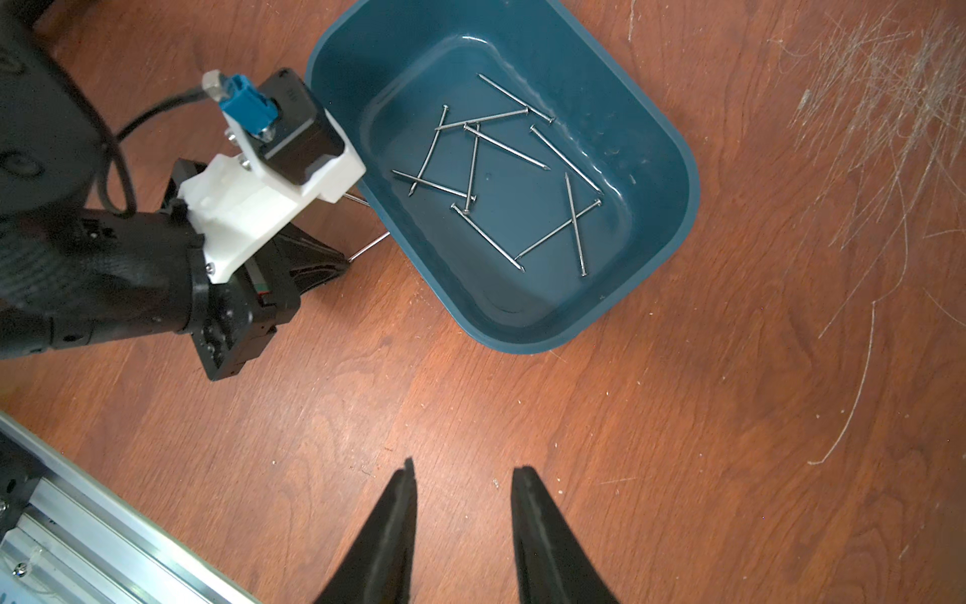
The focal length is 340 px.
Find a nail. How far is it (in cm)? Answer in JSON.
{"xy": [468, 129], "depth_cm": 26.8}
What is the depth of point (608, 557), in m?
0.238
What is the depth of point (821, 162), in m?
0.250
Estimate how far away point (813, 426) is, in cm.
23.4
